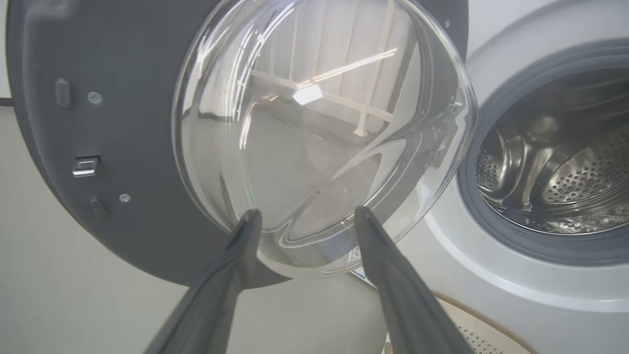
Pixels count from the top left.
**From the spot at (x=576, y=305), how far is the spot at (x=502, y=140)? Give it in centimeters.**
Roughly 30.5 cm.

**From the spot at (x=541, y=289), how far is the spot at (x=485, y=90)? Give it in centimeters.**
Roughly 36.5 cm.

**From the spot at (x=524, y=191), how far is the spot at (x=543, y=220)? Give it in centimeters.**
Roughly 6.2 cm.

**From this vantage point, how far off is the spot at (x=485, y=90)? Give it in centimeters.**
Roughly 36.6 cm.

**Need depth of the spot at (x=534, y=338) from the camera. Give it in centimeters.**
Roughly 42.9 cm.

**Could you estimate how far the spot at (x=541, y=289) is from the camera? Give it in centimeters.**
Roughly 40.9 cm.

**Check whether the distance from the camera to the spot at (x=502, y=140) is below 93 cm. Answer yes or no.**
Yes.

